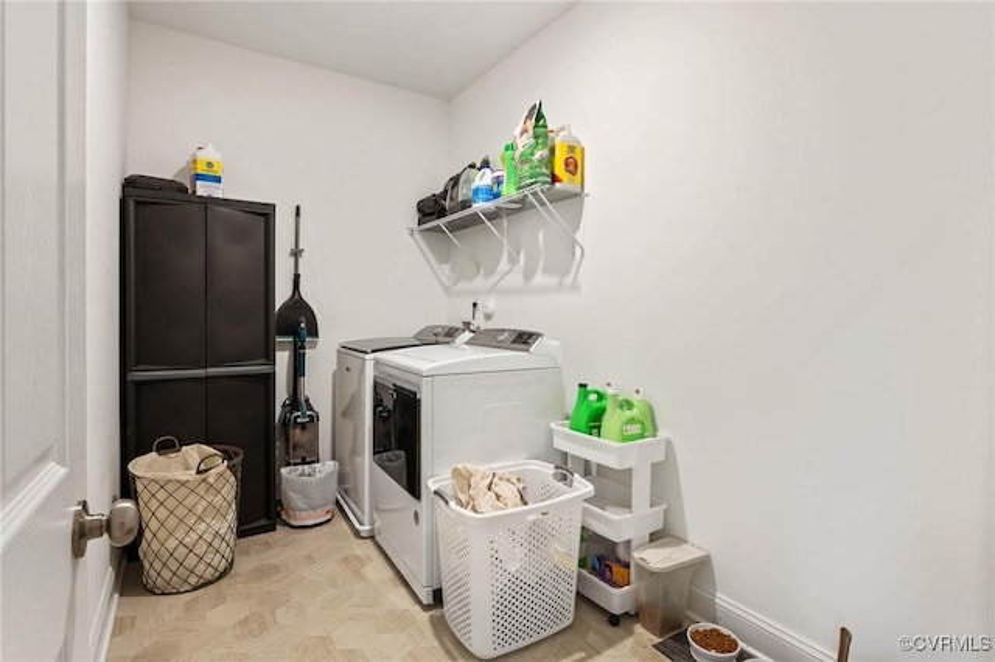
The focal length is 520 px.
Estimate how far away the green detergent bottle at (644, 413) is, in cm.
201.2
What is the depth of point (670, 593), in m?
1.803
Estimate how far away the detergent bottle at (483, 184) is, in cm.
269.7
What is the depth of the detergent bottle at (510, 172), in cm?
244.3
